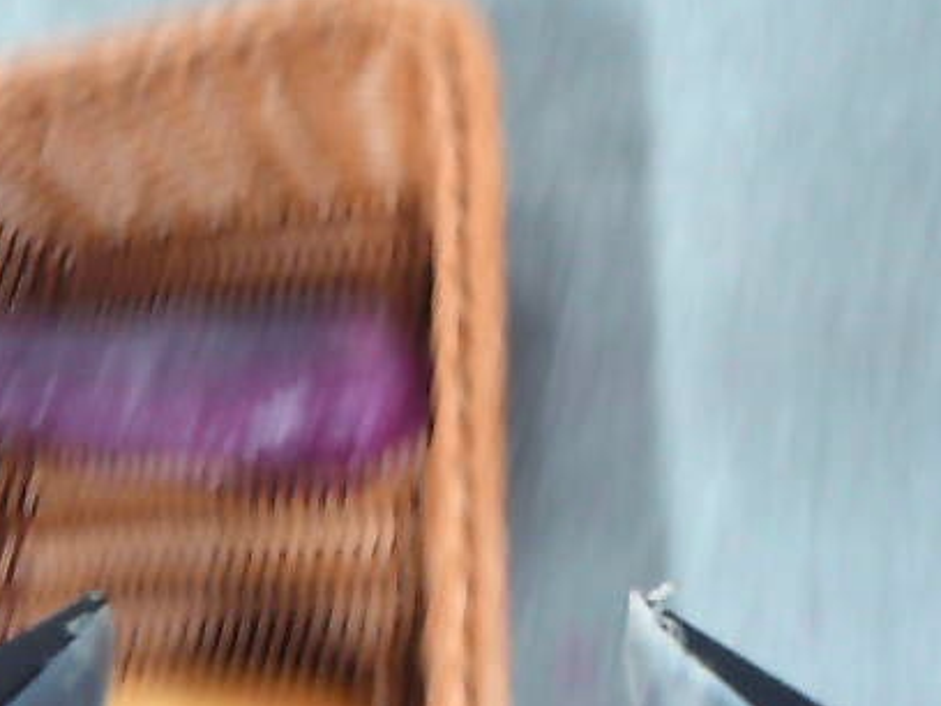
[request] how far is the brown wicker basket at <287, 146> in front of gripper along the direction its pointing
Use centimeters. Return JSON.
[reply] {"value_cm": 16.4}
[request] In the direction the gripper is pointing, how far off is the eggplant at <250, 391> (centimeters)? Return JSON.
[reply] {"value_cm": 9.0}
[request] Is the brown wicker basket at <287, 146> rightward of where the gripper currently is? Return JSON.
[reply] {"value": false}
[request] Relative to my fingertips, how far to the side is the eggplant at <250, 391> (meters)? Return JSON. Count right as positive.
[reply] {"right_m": -0.029}
